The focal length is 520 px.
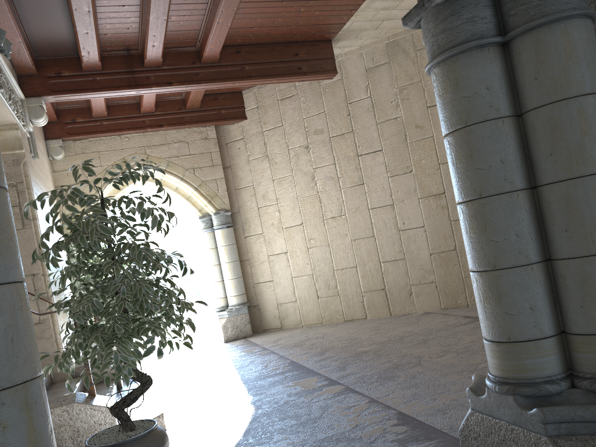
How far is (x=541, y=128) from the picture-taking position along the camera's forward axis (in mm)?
1553

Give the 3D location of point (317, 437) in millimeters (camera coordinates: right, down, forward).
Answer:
(105, 1024, 2781)

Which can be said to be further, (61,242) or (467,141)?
(61,242)

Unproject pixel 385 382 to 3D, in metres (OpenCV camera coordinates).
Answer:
(0.61, 0.93, 3.56)

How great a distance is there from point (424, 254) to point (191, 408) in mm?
3469

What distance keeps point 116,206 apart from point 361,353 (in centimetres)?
282

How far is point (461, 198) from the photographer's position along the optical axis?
1.70 metres

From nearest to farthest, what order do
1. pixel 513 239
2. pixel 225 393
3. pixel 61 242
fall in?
pixel 513 239 → pixel 61 242 → pixel 225 393

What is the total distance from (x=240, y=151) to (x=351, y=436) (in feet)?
17.0

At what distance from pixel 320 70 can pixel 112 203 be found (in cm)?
407

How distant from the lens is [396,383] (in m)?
3.49

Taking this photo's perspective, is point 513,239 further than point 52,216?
No

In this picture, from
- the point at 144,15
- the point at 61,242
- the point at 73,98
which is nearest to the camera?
the point at 61,242

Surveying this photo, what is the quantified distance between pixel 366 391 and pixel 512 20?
98.7 inches

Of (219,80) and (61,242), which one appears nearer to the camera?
(61,242)

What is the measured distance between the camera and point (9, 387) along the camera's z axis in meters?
1.17

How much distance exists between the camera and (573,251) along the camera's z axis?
5.03 feet

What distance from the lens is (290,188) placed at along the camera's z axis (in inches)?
272

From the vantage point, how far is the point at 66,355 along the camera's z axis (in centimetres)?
237

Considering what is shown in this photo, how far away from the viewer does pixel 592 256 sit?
1505 mm

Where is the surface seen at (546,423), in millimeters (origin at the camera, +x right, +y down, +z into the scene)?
(732, 517, 1516)

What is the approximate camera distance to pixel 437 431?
2.54 meters

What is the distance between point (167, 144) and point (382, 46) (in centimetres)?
302
